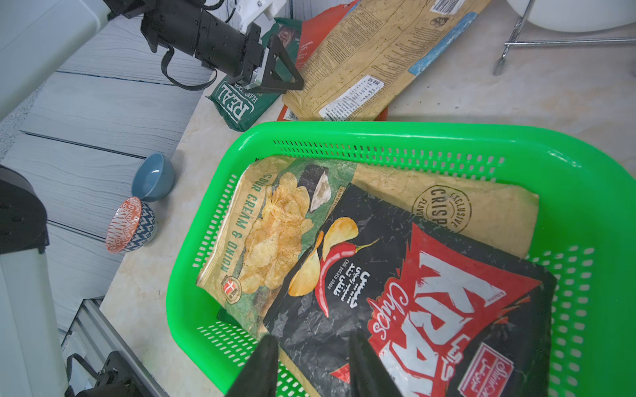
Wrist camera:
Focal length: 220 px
My fingers reach the green basket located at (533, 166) once I move 155 millimeters to the right, 45 millimeters up and 93 millimeters forward.
